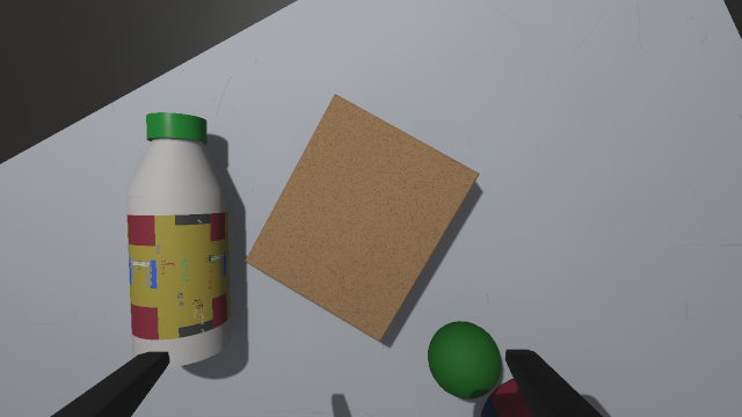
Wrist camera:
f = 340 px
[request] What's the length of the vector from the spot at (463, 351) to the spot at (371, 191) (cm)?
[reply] 9.7cm.
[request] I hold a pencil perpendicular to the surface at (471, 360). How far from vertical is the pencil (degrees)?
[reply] 24 deg.
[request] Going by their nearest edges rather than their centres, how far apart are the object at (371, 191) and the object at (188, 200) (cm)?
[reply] 1.1cm.
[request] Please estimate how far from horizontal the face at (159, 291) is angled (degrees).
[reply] 10 deg.
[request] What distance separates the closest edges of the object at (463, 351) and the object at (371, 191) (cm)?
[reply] 2.5cm.
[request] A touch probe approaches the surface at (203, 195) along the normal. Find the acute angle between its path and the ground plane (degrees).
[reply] 29 deg.
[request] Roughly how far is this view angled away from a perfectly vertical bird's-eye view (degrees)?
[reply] 6 deg.
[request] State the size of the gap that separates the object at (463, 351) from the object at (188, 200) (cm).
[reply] 11.7cm.
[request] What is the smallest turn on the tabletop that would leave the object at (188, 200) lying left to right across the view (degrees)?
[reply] 90 deg.
